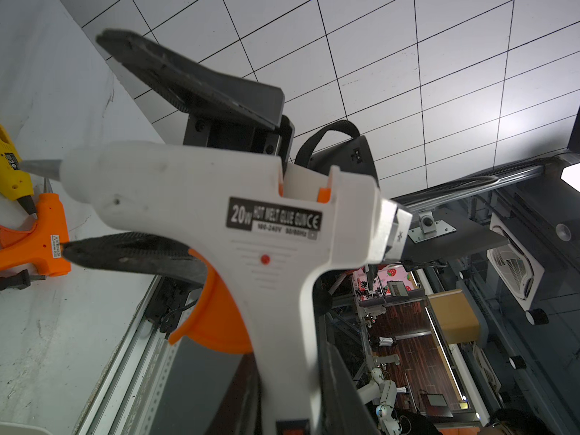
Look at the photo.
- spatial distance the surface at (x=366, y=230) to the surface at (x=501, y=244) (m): 0.697
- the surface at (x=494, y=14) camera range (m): 0.485
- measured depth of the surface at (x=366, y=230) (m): 0.079
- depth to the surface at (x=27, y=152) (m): 0.324
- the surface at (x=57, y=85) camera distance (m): 0.387
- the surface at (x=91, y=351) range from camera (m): 0.336
